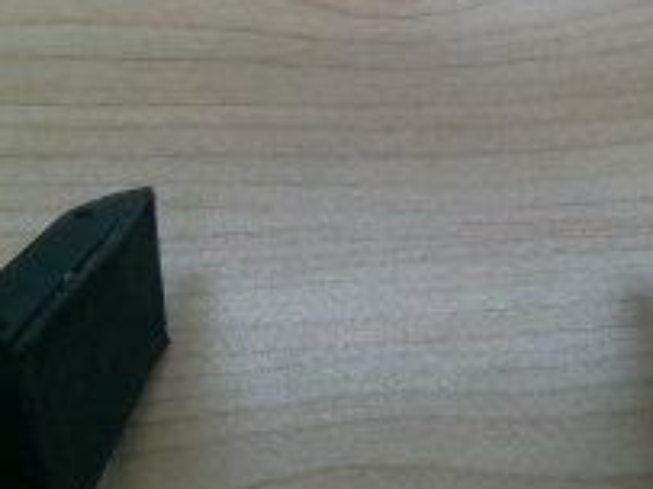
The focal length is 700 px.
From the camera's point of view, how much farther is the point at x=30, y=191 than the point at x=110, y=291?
3.7 cm
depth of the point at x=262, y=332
10.4 cm
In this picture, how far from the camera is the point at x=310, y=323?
10.4 cm
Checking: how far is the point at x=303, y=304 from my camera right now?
10.5 cm
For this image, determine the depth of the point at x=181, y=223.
11.2 cm
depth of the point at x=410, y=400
9.8 cm
